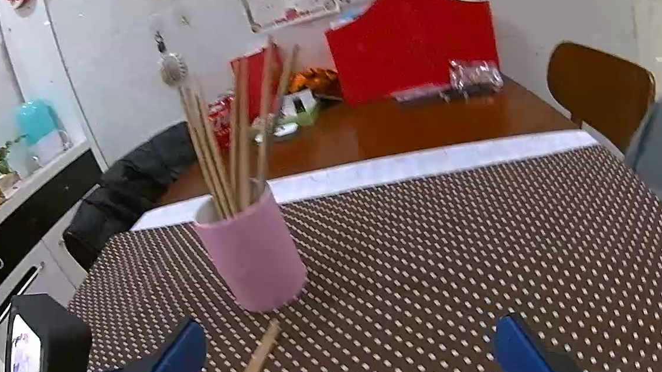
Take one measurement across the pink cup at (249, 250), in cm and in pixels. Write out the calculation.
Real span ~ 7.9 cm
Opposite edges: (215, 267), (289, 231)
Span in pixels = sqrt((289 - 215)**2 + (267 - 231)**2) = 82 px
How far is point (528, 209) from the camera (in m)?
0.365
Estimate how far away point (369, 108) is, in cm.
82.2
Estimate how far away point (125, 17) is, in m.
0.938
